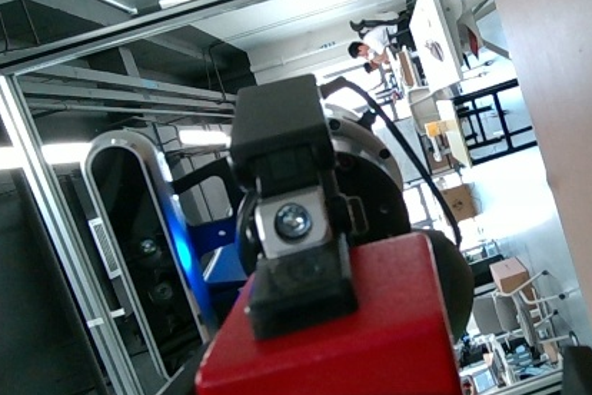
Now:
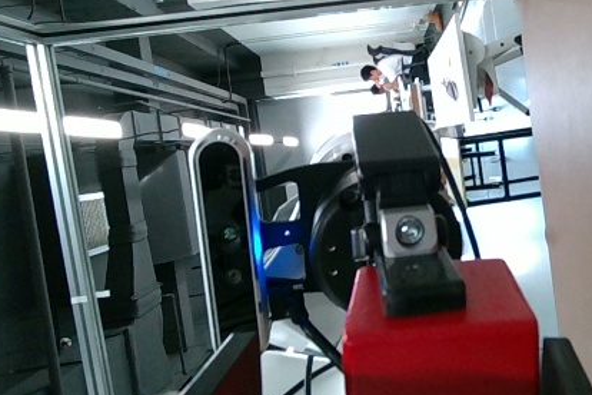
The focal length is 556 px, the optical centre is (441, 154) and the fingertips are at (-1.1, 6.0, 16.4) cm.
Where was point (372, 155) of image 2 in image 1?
[245, 135]
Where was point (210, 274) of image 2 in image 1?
[135, 293]
